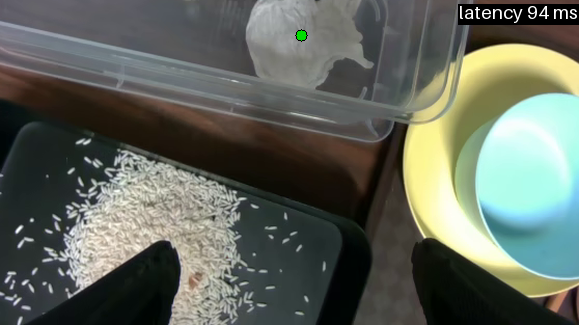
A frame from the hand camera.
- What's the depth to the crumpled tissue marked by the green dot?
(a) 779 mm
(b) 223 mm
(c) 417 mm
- (b) 223 mm
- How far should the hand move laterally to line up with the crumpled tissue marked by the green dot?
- Right by 6 mm.
